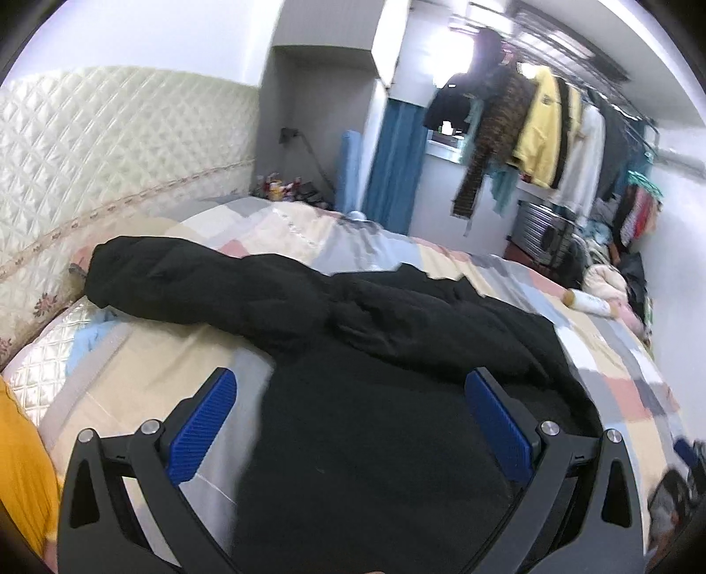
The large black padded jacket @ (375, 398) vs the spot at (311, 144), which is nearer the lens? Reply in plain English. Of the large black padded jacket @ (375, 398) and the spot at (311, 144), the one in front from the camera's view is the large black padded jacket @ (375, 398).
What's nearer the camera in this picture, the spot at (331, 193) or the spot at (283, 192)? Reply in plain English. In the comparison between the spot at (331, 193) and the spot at (283, 192), the closer to the camera is the spot at (283, 192).
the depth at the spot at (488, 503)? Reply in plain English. The distance from the camera to the spot at (488, 503) is 183 mm.
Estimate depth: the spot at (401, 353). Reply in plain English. The z-distance from the camera to the spot at (401, 353) is 355 mm.
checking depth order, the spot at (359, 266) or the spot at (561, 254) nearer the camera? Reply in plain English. Depth-wise, of the spot at (359, 266) and the spot at (561, 254), the nearer is the spot at (359, 266).
